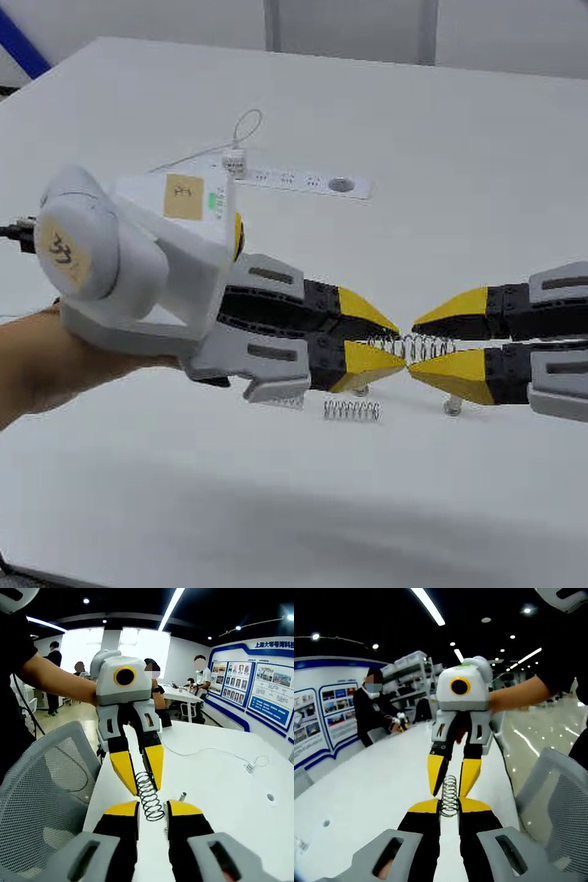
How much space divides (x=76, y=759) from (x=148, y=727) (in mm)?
278

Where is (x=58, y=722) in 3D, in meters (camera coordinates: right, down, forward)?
(-1.829, -0.266, 2.436)

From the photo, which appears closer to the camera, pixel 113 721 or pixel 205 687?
pixel 113 721

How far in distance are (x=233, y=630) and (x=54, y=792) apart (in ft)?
14.43

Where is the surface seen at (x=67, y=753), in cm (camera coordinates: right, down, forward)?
(-20.9, 4.7, 32.1)

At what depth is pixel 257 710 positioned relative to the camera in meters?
2.06

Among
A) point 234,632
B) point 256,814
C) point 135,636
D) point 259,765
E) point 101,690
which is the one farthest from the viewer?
point 135,636

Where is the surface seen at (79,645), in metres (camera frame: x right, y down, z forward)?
(-2.515, -3.277, 3.857)

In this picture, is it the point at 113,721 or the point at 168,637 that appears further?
the point at 168,637

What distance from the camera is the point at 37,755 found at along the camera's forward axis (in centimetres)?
22.7

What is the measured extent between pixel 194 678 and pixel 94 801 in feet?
16.46

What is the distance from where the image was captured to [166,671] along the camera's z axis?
4.37 meters

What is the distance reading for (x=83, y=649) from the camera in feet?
12.92

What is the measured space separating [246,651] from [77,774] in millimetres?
3744

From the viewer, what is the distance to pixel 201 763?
1.665 ft

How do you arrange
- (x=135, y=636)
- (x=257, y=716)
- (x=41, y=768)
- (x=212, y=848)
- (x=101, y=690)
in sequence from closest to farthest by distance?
(x=212, y=848) → (x=101, y=690) → (x=41, y=768) → (x=257, y=716) → (x=135, y=636)

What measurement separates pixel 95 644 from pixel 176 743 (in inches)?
197.42

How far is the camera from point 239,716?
263.8cm

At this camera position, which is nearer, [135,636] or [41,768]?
[41,768]

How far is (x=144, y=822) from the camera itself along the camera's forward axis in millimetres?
264

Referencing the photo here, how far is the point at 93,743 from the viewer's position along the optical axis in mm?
2000

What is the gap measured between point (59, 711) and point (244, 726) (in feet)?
14.32

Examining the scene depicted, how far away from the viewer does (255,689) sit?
2.08 metres
